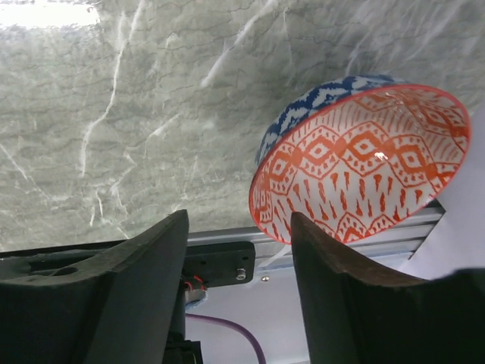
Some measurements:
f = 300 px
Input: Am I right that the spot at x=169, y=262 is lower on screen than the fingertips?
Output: Yes.
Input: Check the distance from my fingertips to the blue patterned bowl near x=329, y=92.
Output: Roughly 7.2 centimeters.
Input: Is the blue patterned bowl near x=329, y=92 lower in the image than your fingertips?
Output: No.
